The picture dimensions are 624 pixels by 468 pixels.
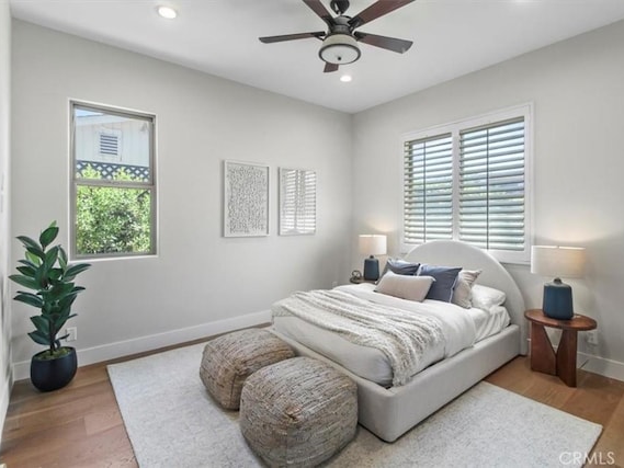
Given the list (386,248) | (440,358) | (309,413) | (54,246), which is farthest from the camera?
(386,248)

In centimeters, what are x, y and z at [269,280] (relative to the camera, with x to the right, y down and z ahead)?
(-57, 62, 449)

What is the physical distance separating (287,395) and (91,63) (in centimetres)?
346

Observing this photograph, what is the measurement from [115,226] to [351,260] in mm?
3317

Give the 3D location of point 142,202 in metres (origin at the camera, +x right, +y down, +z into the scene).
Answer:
(-1.80, -0.34, 3.58)

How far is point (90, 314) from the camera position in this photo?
10.6 feet

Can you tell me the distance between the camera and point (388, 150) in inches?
187

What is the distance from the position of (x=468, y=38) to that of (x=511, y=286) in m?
2.48

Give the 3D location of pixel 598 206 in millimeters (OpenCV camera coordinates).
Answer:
(2591, -248, 2912)

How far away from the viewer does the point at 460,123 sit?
389 centimetres

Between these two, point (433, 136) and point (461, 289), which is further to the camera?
point (433, 136)

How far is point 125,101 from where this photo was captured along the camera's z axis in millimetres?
3382

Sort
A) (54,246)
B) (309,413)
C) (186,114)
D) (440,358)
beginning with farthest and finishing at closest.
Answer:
1. (186,114)
2. (54,246)
3. (440,358)
4. (309,413)

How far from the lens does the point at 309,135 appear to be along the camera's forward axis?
4.85m

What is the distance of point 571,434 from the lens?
2.07 metres

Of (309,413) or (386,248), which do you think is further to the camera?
(386,248)

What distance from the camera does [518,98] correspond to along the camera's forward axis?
3.41 meters

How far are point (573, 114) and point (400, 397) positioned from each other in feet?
9.98

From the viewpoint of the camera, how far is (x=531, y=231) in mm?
3337

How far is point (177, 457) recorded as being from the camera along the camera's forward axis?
195cm

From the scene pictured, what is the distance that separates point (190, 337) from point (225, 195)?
66.4 inches

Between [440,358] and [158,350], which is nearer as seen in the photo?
[440,358]

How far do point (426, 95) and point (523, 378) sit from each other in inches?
134
